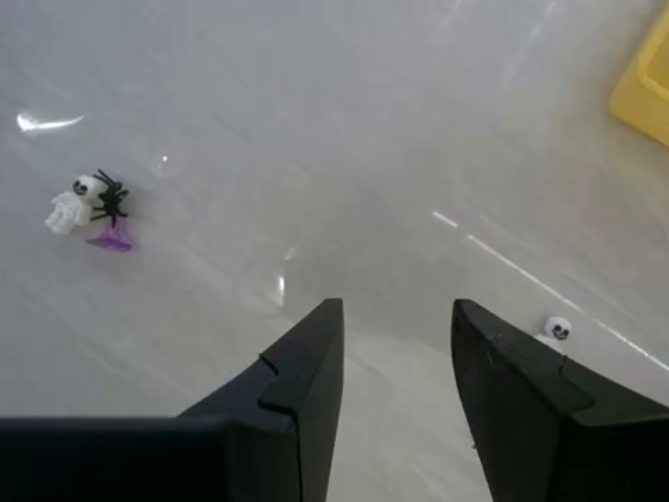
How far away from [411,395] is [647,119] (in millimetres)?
187

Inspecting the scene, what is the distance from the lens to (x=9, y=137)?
0.867 feet

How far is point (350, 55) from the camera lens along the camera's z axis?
0.815 ft

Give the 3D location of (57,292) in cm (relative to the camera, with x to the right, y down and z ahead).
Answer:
(-15.4, 2.3, 26.3)

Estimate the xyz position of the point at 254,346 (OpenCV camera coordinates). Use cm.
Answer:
(-4.4, 5.3, 25.4)

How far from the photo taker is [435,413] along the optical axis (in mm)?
248

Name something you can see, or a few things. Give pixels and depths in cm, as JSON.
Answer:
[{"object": "lone eyeball", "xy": [556, 331], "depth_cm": 24.0}]

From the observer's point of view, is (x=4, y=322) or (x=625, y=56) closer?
(x=625, y=56)

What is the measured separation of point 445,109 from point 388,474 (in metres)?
0.205

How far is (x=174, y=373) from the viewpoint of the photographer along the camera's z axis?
258mm

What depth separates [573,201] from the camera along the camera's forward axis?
0.241 metres

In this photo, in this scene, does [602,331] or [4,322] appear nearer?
[602,331]

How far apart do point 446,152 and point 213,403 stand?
0.212 meters

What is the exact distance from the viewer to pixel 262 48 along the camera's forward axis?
0.827ft

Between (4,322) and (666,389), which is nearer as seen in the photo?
(666,389)

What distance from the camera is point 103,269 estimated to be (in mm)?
260

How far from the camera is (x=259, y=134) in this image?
253 millimetres

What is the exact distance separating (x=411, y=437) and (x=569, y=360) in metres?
0.196
